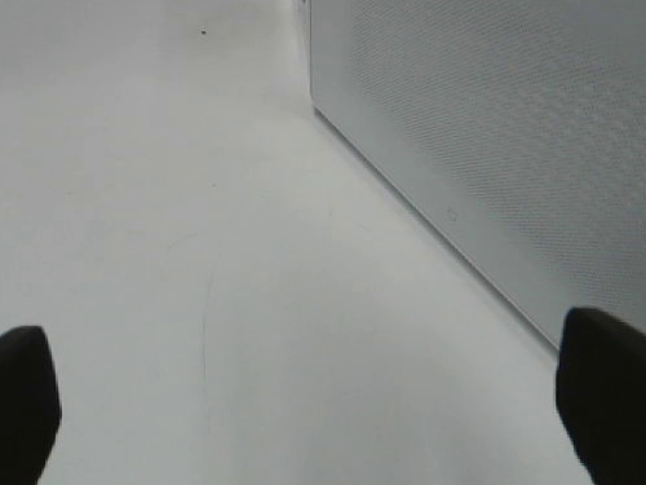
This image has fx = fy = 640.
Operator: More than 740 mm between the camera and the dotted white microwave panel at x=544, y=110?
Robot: No
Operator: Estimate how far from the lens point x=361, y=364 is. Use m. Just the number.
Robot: 0.397
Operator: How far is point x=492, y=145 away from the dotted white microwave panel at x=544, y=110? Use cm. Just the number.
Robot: 4.8
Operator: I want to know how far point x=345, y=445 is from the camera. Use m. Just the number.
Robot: 0.365
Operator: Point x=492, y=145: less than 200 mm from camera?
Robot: No
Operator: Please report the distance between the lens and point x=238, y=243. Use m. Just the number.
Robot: 0.457
